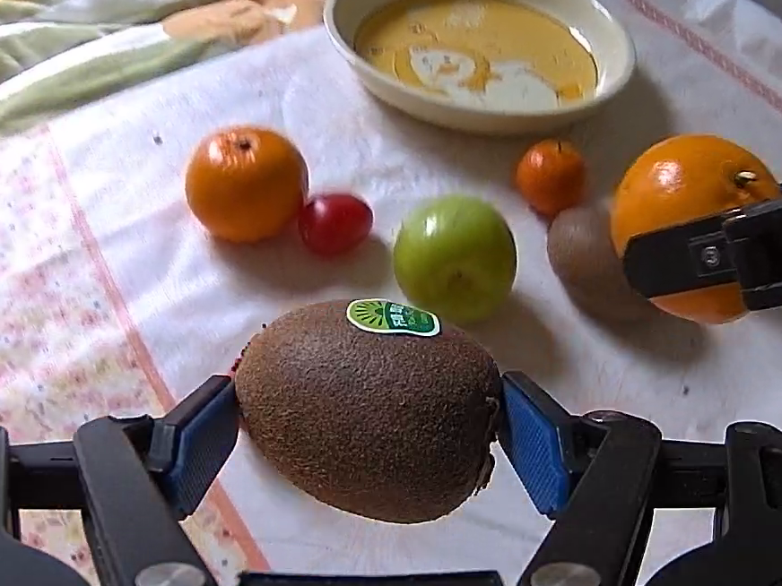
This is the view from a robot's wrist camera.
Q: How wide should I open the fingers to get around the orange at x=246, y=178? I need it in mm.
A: 55 millimetres
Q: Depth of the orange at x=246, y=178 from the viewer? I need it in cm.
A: 28.8 centimetres
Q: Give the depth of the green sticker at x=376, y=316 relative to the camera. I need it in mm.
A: 138 millimetres
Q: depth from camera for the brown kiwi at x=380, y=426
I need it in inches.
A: 4.8 inches
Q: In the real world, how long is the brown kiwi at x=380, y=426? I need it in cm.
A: 5.4 centimetres
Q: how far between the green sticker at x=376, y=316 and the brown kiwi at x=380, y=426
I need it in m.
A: 0.025 metres
